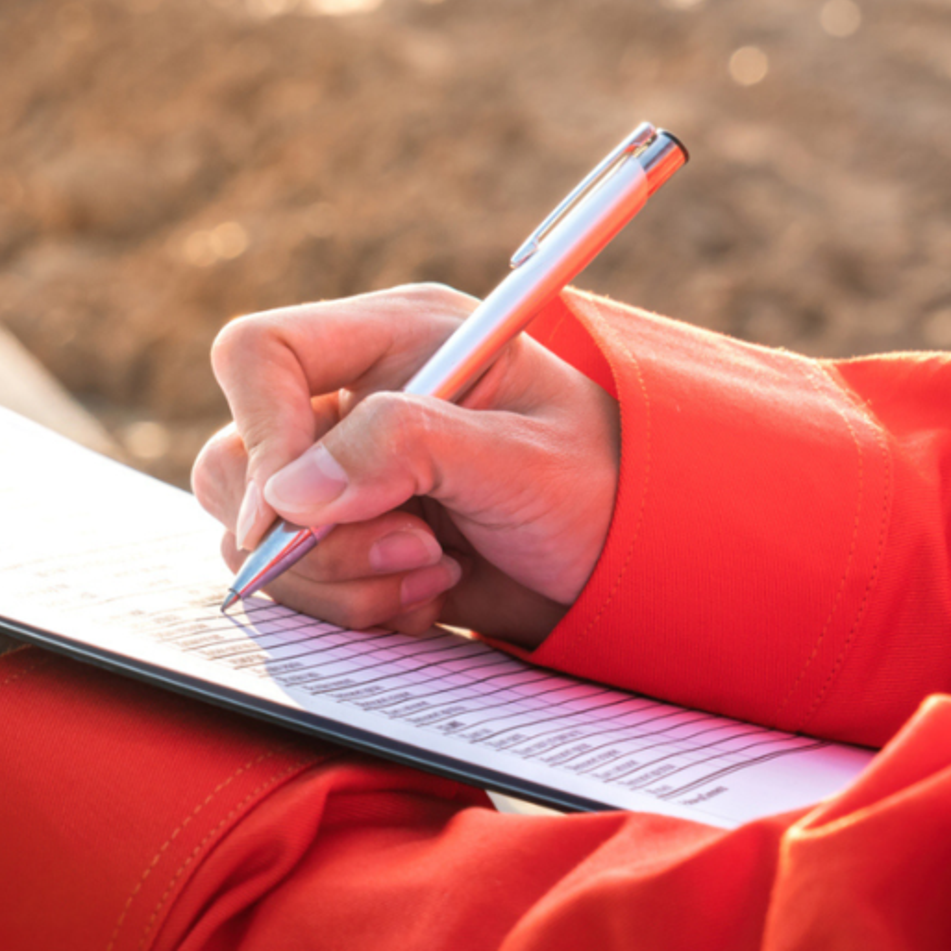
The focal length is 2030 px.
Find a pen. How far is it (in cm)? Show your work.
Location: (509, 308)
Edge pixels: (221, 611), (668, 134)
Size in pixels = √((668 - 221)² + (611 - 134)²) = 654 px
Real size ≈ 14.3 cm
Depth = focal length · real size / size in pixels = 2030 · 14.3 / 654 = 44.4 cm
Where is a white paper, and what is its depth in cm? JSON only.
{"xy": [172, 591], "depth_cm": 43.4}
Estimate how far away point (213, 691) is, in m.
0.36
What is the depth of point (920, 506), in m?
0.43
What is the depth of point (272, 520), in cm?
43.7
